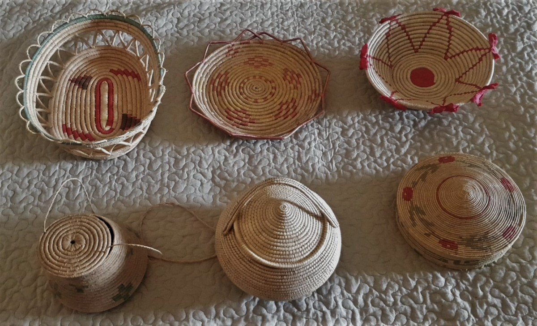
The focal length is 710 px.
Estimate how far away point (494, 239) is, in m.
1.133
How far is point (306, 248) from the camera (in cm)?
107.7
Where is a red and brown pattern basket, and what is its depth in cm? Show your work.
Pixel: (93, 83)
Endpoints: (40, 135), (151, 27)
Size in pixels = √((151 − 40)² + (135 − 27)²) = 155 px
Physical size ≈ 28.0 cm
Depth = focal length × physical size ÷ size in pixels = 710 × 28.0 ÷ 155 = 128.3 cm
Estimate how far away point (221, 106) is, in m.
1.293
